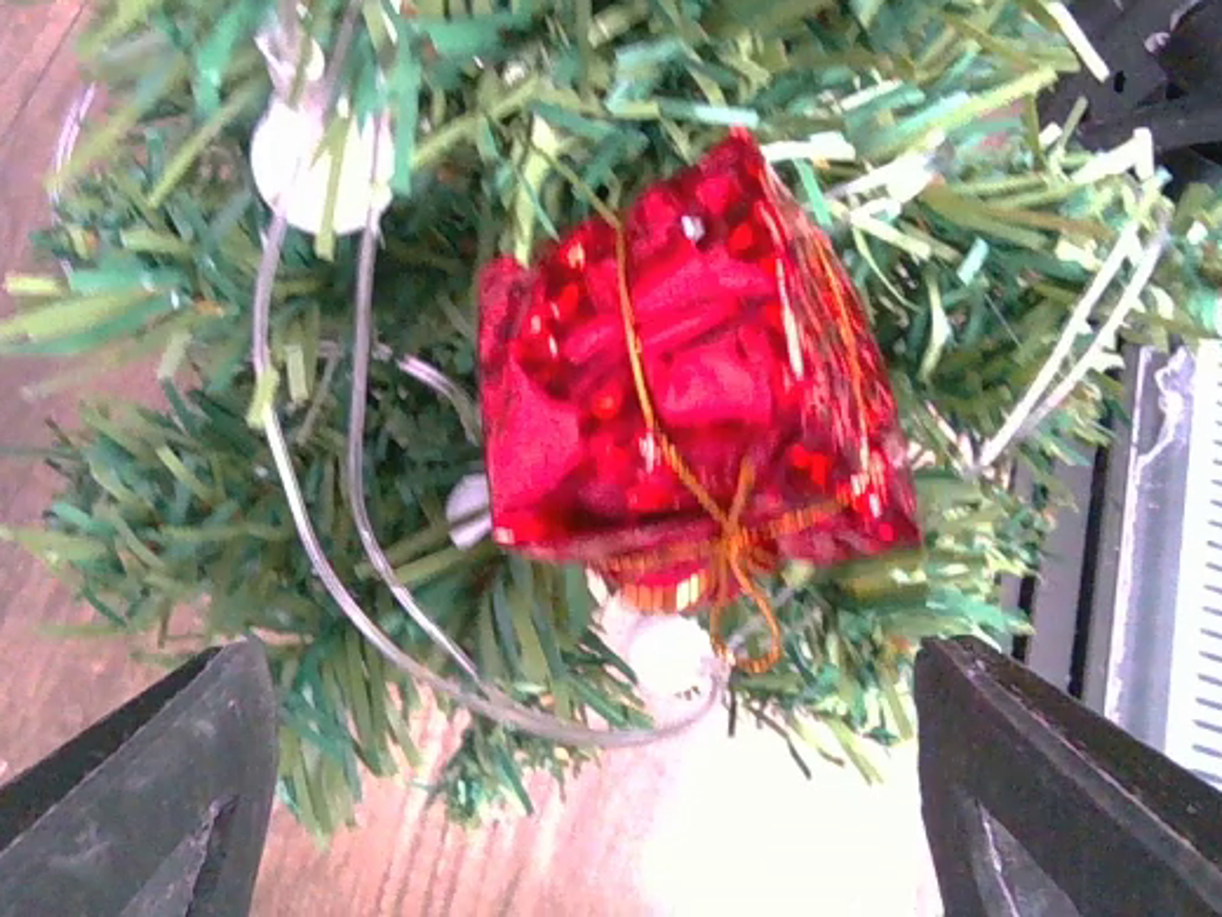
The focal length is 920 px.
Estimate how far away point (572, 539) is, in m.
0.088
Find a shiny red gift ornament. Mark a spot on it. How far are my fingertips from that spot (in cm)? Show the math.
Where the fingertips would meet: pixel (593, 696), depth: about 9.5 cm
Shiny red gift ornament: pixel (689, 412), depth: about 8.4 cm
Ahead = object depth - fingertip depth = 8.4 - 9.5 = -1.1 cm
Right of the fingertips: about 0.9 cm
Down from the fingertips: about -3.0 cm
Total distance = sqrt(ahead^2 + right^2 + down^2) = sqrt((-1.1)^2 + 0.9^2 + (-3.0)^2) = 3.3 cm
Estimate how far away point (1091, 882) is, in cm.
6.2
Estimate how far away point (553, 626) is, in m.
0.121
